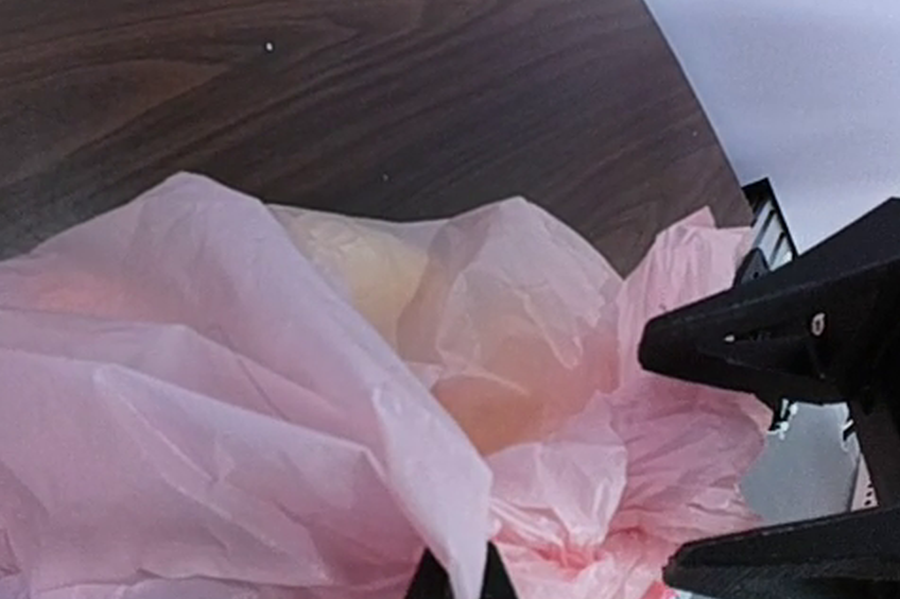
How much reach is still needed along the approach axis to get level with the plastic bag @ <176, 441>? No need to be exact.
19 mm
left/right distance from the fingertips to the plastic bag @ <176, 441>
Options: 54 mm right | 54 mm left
54 mm left
